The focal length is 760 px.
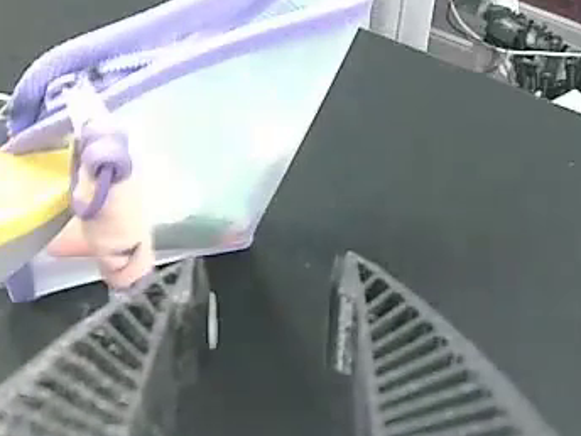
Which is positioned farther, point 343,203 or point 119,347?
point 343,203

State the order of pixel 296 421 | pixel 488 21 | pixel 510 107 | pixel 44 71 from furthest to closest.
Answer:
pixel 488 21 → pixel 510 107 → pixel 296 421 → pixel 44 71

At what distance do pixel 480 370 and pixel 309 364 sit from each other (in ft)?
0.88

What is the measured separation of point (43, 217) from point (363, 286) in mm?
98

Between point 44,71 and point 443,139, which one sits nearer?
point 44,71

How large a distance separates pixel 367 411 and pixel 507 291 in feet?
1.09

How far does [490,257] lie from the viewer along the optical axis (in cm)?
42.7

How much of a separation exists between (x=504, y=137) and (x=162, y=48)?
0.31 metres

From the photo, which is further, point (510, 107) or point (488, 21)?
point (488, 21)

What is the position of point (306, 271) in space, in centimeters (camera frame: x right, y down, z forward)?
(0.8, 2.7, 39.8)

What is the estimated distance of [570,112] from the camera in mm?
500

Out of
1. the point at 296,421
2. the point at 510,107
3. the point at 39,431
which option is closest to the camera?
the point at 39,431

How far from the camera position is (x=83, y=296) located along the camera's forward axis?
1.196ft

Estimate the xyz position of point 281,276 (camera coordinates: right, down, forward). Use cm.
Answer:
(-0.5, 2.9, 39.3)

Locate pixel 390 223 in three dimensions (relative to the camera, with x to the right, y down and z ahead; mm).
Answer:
(55, 3, 425)

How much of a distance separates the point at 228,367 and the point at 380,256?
0.341 ft

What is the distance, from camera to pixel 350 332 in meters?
0.12

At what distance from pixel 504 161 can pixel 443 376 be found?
0.38m

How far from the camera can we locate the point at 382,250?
1.360 ft

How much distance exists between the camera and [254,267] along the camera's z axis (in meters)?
0.39

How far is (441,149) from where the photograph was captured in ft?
1.51

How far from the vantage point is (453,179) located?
45.0 centimetres

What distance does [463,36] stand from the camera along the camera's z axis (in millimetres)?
1732
